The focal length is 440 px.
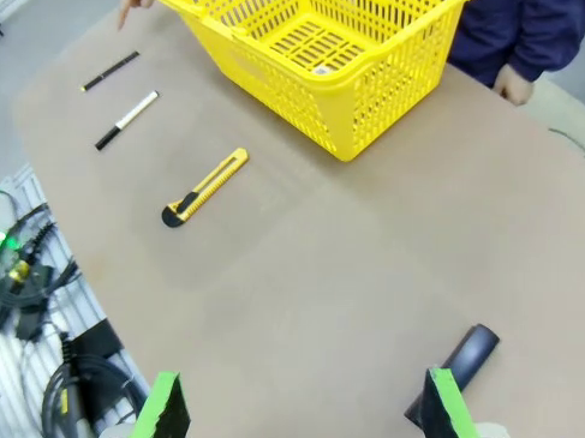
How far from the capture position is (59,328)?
702 millimetres

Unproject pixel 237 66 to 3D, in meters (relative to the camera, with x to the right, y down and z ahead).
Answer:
(-0.073, -0.203, 0.555)

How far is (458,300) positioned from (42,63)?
301.3cm

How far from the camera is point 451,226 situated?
48.7 cm

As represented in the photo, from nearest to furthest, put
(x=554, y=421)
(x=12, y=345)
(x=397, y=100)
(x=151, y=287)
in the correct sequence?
(x=554, y=421)
(x=397, y=100)
(x=151, y=287)
(x=12, y=345)

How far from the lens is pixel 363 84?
41.6 cm

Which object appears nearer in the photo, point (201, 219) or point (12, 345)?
point (201, 219)

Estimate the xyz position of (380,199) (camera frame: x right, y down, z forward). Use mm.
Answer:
(106, -24, 521)

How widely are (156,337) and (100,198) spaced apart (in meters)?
0.247

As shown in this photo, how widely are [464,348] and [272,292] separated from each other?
224 mm

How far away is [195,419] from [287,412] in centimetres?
10.7

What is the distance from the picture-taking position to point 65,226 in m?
0.613

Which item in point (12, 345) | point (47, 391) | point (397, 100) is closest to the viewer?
point (397, 100)

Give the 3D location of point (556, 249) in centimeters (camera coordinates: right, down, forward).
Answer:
(30.7, 3.1, 44.5)

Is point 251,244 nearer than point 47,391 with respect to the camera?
Yes

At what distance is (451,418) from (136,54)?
0.835m

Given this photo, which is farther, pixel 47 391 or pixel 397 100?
pixel 47 391

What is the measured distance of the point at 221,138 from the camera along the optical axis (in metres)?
0.618

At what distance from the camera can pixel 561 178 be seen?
0.481 metres

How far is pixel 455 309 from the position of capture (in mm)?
443

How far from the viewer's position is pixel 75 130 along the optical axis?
0.711 metres

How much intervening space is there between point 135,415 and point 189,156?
1.324 ft

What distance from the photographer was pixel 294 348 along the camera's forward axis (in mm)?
462
